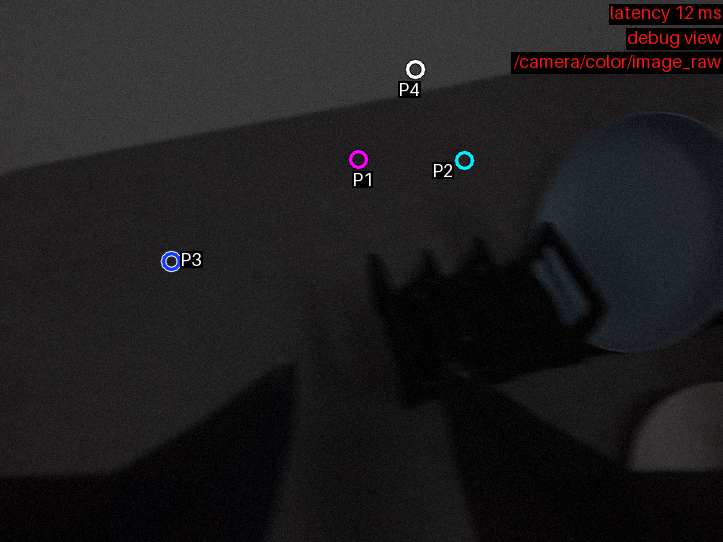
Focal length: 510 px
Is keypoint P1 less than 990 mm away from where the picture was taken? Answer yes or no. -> yes
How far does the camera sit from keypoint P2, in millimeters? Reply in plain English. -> Roughly 676 mm from the viewpoint.
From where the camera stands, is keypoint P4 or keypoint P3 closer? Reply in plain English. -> Keypoint P3, by the look of it.
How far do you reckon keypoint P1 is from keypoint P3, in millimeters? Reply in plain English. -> It's about 274 mm.
